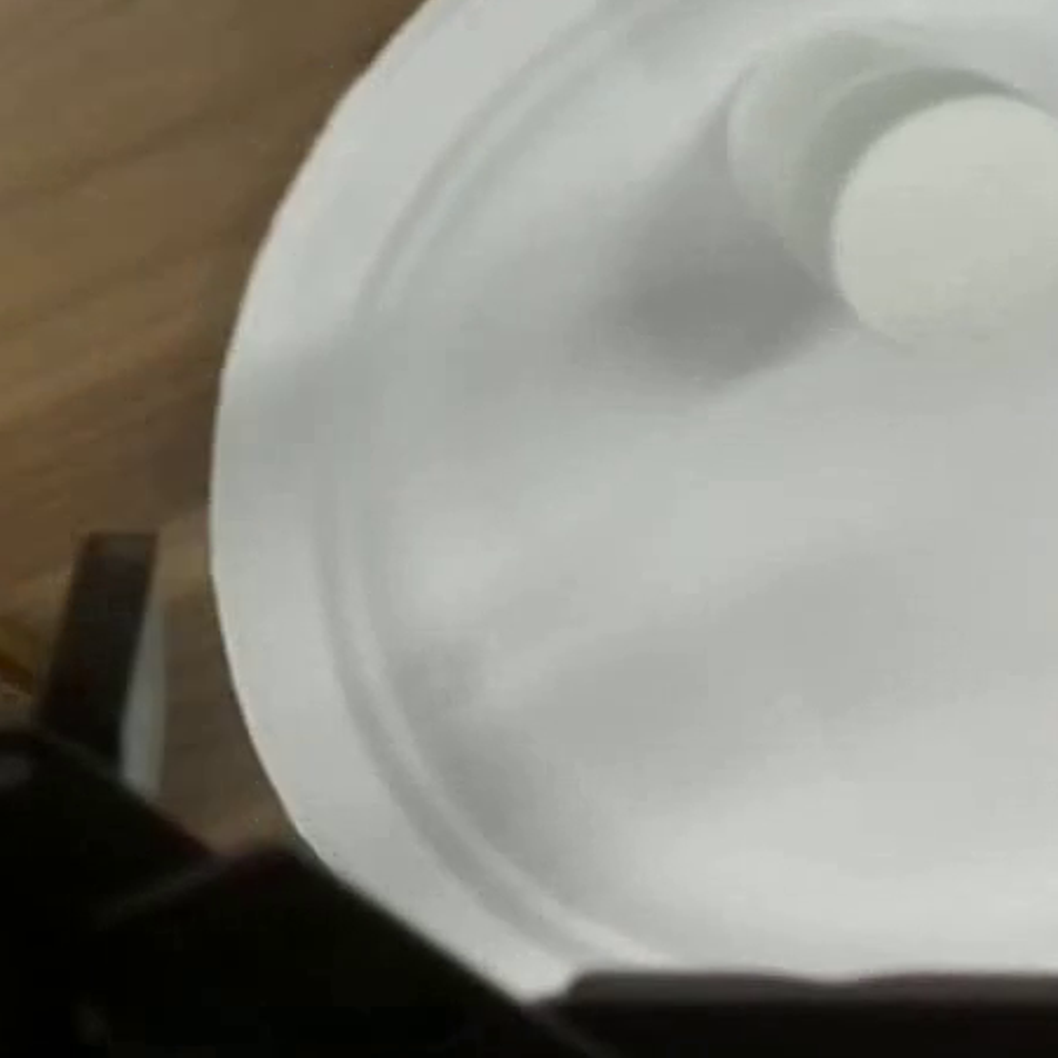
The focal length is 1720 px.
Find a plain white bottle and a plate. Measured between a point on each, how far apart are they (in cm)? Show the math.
Plain white bottle: pixel (906, 188), depth ≈ 19.8 cm
Plate: pixel (789, 679), depth ≈ 28.2 cm
Offset in the image plane ≈ 7.3 cm
Depth offset = 28.2 − 19.8 = 8.4 cm
Distance = √(offset in the image plane² + depth offset²) = √(7.3² + 8.4²) = 11.1 cm
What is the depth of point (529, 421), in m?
0.266
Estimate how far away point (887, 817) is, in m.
0.290
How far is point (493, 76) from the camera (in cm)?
23.2
